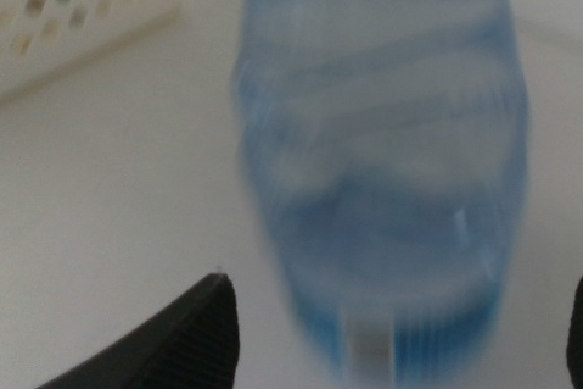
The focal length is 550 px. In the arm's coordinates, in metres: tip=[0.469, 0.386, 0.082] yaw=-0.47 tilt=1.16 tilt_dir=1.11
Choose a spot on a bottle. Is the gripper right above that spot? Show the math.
Bottle: at (418, 255)
Spot straight below the gripper: below the image
Error right in the image ~ 0.009 m
Error up in the image ~ 0.074 m
Image right, in the arm's axes = (cos(yaw), sin(yaw)) = (cos(-0.47), sin(-0.47)) = (0.892, -0.453)
Image up, in the arm's axes = (-sin(yaw), cos(yaw)) = (0.453, 0.892)
Move = error right * image right + error up * image up = 0.009 * (0.892, -0.453) + 0.074 * (0.453, 0.892) = (0.042, 0.062) m
New position = tip + move = (0.469, 0.386) + (0.042, 0.062) = (0.511, 0.448) m
Distance to move = sqrt(0.042**2 + 0.062**2) = 0.075 m
Lined up (within 0.02 m)? 0.075 >= 0.02, so no
